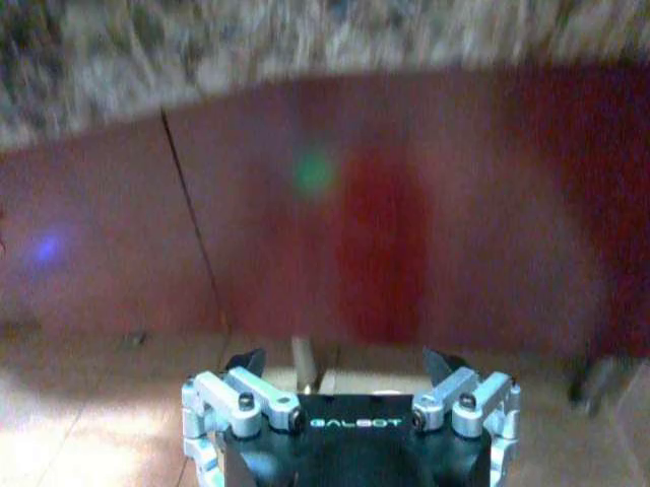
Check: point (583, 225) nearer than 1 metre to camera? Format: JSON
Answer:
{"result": true}
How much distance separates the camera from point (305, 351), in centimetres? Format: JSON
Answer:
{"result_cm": 69.5}
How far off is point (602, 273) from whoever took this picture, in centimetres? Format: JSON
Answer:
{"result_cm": 46.8}
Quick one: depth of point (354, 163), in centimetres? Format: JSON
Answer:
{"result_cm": 43.8}
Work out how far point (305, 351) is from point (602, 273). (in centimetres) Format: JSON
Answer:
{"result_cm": 51.4}
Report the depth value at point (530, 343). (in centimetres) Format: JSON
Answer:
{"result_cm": 55.1}
